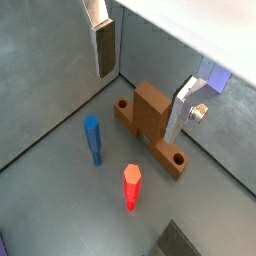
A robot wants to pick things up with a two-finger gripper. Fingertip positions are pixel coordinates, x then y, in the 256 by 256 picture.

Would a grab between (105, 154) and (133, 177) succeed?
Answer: No

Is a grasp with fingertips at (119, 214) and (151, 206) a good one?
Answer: No

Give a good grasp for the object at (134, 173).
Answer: [[116, 184], [147, 188]]

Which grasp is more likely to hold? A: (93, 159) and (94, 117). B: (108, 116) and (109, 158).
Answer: A

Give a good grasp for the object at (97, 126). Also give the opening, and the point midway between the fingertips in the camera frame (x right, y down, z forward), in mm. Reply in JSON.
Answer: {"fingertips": [[80, 141], [106, 132]], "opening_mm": 44, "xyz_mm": [-52, 10, 263]}

